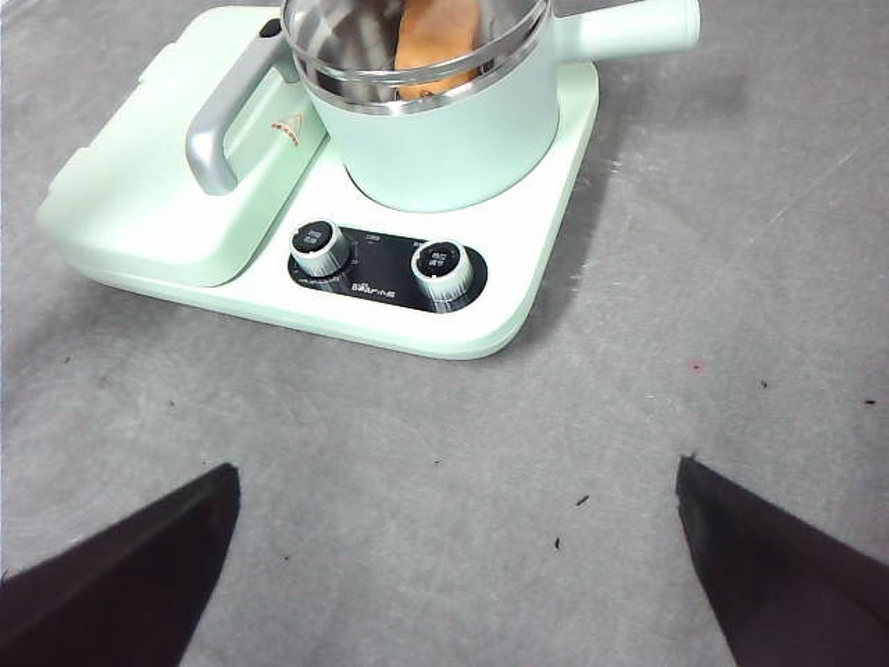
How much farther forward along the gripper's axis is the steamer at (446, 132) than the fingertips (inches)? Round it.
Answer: 10 in.
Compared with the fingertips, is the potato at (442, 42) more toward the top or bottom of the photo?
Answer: Top.
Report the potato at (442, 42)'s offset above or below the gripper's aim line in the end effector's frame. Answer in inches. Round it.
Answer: 4 in up.
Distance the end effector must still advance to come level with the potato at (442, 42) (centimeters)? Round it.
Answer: 30 cm.
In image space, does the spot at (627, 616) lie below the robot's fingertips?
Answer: Yep.
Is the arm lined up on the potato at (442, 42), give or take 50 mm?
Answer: Nope.
